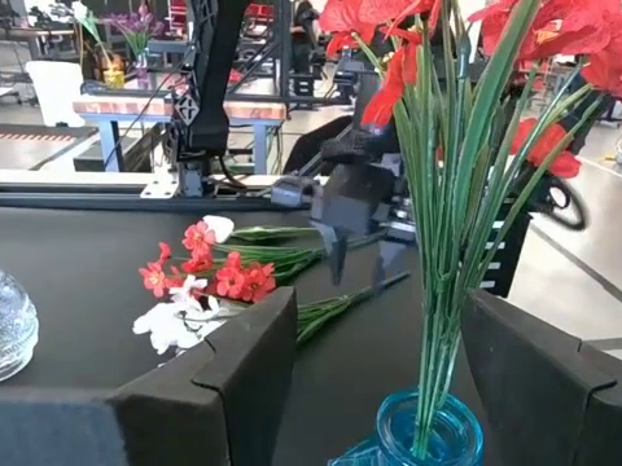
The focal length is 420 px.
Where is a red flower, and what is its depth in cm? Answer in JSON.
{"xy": [152, 273], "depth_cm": 42.5}
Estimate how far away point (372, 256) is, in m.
0.60
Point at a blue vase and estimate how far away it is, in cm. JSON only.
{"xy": [456, 438], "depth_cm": 18.1}
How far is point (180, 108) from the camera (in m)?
0.60
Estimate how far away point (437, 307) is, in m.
0.16
